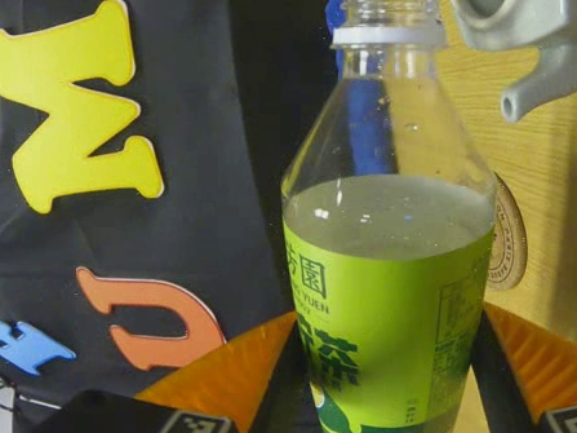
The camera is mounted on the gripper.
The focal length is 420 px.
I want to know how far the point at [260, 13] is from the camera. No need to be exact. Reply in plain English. 0.55 meters from the camera.
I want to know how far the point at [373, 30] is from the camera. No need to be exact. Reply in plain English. 0.09 meters from the camera.
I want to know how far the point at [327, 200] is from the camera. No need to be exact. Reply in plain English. 0.10 meters from the camera.
